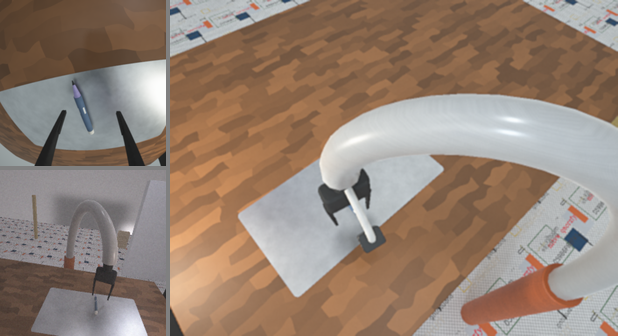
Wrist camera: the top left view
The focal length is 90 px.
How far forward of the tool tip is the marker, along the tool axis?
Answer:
About 0.015m, forward only.
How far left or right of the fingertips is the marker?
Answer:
0.014m left, more or less.
